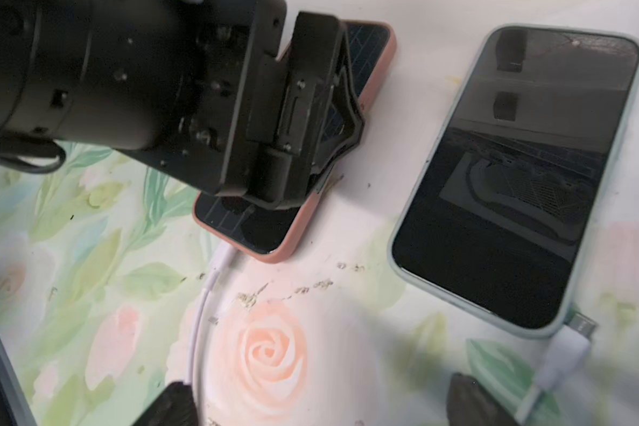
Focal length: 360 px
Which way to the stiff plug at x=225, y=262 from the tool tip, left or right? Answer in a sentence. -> With respect to the fingers, the stiff plug at x=225, y=262 is located on the left.
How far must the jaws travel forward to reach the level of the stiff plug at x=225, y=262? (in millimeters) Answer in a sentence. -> In the gripper's forward direction, the gap from the tips to the stiff plug at x=225, y=262 measures 107 millimeters.
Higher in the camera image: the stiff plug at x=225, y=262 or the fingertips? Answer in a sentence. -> In the camera image, the stiff plug at x=225, y=262 appears higher than the fingertips.
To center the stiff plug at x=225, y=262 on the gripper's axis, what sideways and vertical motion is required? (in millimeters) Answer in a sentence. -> In the gripper's frame, pointing the fingers straight at the stiff plug at x=225, y=262 calls for a shift of 52 millimeters left and 43 millimeters down.
